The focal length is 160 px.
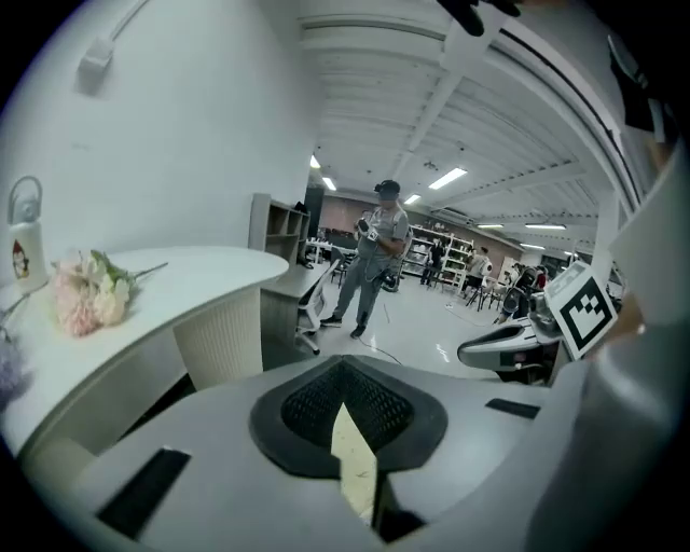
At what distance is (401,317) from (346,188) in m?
3.84

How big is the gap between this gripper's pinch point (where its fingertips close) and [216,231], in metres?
0.92

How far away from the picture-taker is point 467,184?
2.86 metres

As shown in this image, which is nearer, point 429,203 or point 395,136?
point 395,136

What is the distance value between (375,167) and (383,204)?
2821 millimetres

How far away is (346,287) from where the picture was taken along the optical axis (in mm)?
1882

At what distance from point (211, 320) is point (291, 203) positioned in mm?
1454

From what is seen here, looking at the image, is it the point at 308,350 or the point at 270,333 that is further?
the point at 308,350

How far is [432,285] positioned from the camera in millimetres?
4983

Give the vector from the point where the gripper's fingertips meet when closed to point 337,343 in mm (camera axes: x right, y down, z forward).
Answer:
(-38, 682, 1603)

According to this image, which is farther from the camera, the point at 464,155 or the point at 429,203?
the point at 429,203

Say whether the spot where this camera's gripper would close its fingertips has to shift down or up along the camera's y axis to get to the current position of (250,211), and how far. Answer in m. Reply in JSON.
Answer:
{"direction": "up", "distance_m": 0.480}

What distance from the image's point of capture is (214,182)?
58.9 centimetres

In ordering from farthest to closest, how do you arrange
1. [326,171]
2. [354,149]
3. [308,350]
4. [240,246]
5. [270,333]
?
[326,171] → [354,149] → [308,350] → [270,333] → [240,246]

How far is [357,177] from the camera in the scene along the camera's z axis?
4280 mm

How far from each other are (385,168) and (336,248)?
7.544ft

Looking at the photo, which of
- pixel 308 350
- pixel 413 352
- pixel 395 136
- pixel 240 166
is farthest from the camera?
pixel 395 136

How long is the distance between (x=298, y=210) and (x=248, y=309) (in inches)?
55.55

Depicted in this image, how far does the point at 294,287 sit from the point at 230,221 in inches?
23.77

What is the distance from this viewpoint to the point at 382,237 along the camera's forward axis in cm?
140.6

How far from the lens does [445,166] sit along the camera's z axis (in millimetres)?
2443

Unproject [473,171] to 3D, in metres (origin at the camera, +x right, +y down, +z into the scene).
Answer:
(2.545, -2.016, 2.246)

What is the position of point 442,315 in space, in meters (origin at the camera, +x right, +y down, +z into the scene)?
(2.003, 0.755, 2.833)

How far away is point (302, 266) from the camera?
1722mm

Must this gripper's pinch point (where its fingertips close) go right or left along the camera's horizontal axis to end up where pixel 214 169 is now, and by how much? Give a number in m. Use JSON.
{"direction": "left", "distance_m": 0.602}

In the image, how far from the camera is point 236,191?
757 mm

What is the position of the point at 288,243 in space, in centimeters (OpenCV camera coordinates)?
(-52.8, -34.3, 157.0)
